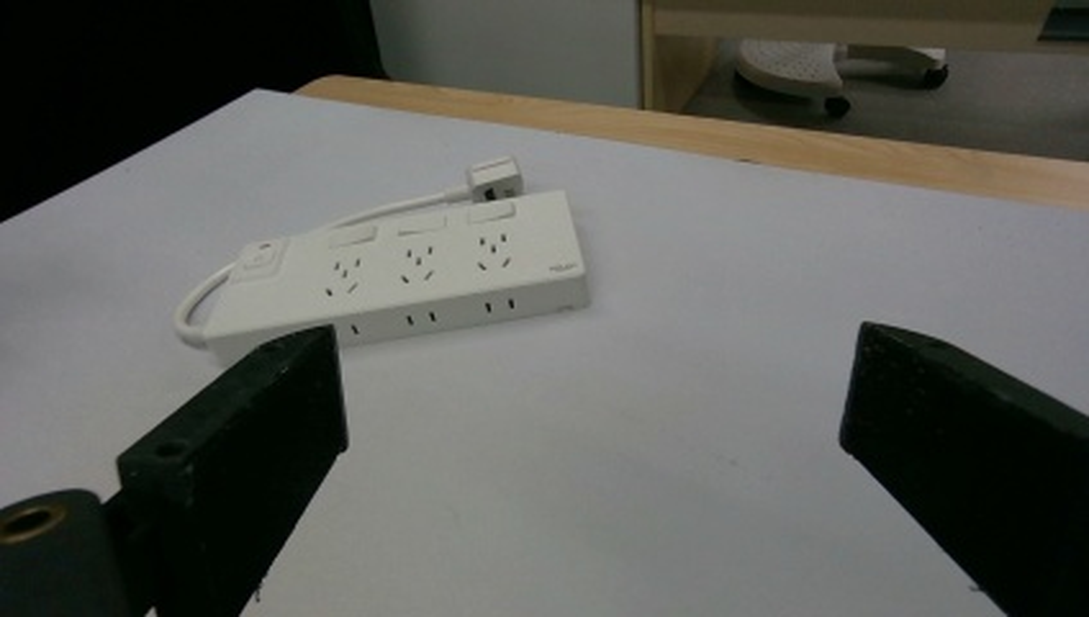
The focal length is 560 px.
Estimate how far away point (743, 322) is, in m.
0.287
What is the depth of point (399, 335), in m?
0.310
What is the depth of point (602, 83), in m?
1.537
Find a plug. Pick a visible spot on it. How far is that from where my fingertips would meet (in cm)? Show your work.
Where the fingertips would meet: pixel (587, 351), depth ≈ 11.2 cm
Plug: pixel (494, 176), depth ≈ 36.6 cm
Forward = object depth - fingertip depth = 36.6 - 11.2 = 25.4 cm
Right of the fingertips ≈ -4.0 cm
Down from the fingertips ≈ -9.6 cm
Distance = √(forward² + right² + down²) = √(25.4² + (-4.0)² + (-9.6)²) = 27.4 cm
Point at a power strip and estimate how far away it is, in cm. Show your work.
Pixel: (463, 266)
Edges: (215, 306), (580, 248)
Size in pixels = √((580 - 215)² + (306 - 248)²) = 370 px
Actual size ≈ 21.1 cm
Depth = focal length × actual size / size in pixels = 560 × 21.1 / 370 = 31.9 cm
